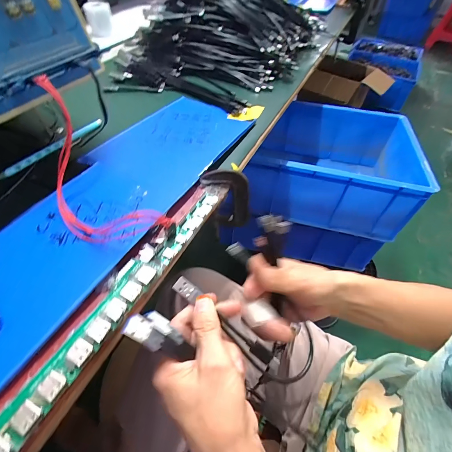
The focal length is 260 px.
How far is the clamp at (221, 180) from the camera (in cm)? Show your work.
Edges: (226, 169), (226, 226)
True size ≈ 7.1 cm
Size in pixels = 226 - 169 = 57 px
Distance = focal length * true size / size in pixels = 260 * 7.1 / 57 = 32.4 cm
